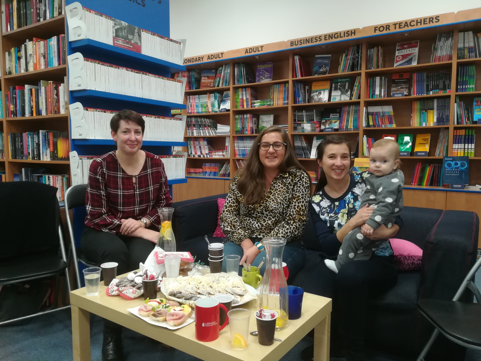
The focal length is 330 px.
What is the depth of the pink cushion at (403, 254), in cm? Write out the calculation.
Endpoints: (393, 250), (422, 250)
Real size ~ 16.2 cm
Size in the image = 422 - 393 = 29 px
Distance from the camera = focal length * real size / size in the image = 330 * 16.2 / 29 = 184.3 cm
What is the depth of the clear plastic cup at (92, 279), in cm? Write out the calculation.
Endpoints: (92, 267), (92, 295)
Real size ~ 11.3 cm
Size in the image = 295 - 267 = 28 px
Distance from the camera = focal length * real size / size in the image = 330 * 11.3 / 28 = 133.2 cm
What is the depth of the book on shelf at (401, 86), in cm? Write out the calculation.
Endpoints: (400, 73), (400, 96)
Real size ~ 26.2 cm
Size in the image = 96 - 73 = 23 px
Distance from the camera = focal length * real size / size in the image = 330 * 26.2 / 23 = 375.9 cm
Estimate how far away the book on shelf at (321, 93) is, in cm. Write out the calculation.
Endpoints: (320, 81), (320, 102)
Real size ~ 25.9 cm
Size in the image = 102 - 81 = 21 px
Distance from the camera = focal length * real size / size in the image = 330 * 25.9 / 21 = 407.0 cm
